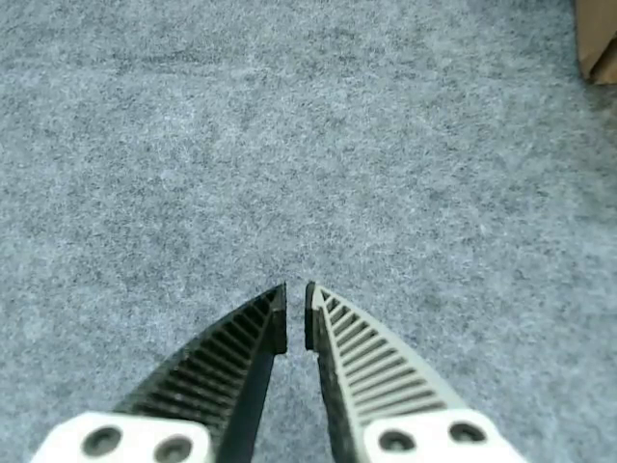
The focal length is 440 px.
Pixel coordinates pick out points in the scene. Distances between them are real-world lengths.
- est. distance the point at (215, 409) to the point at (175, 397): 0.9 cm
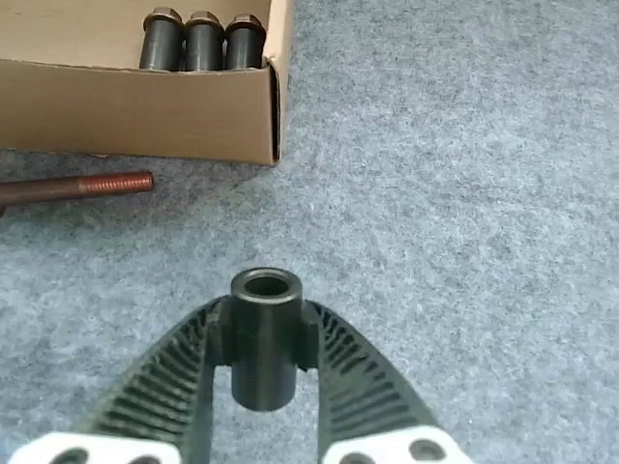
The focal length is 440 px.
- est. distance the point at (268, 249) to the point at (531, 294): 11.0 cm
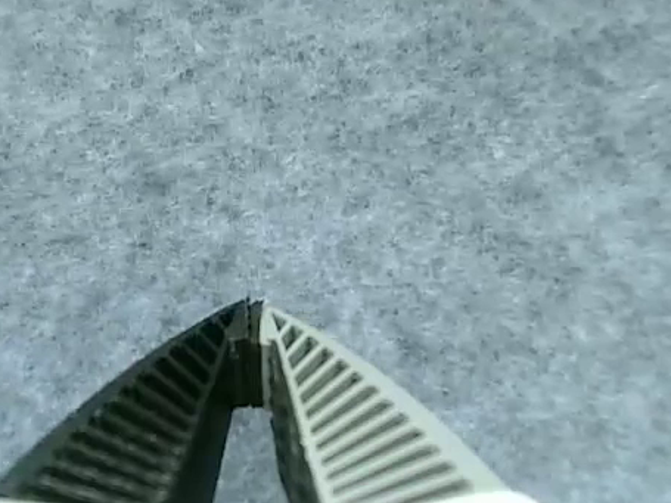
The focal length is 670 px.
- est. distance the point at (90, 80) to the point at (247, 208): 4.0 cm
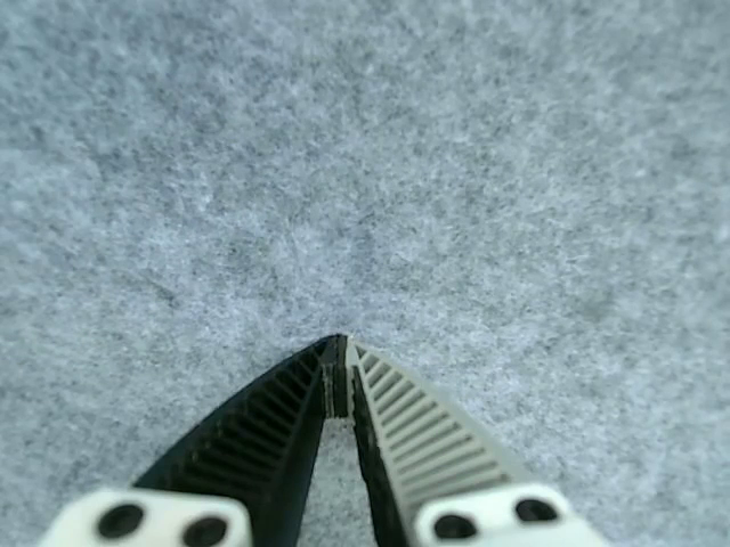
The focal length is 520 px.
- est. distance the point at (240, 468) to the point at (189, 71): 8.3 cm
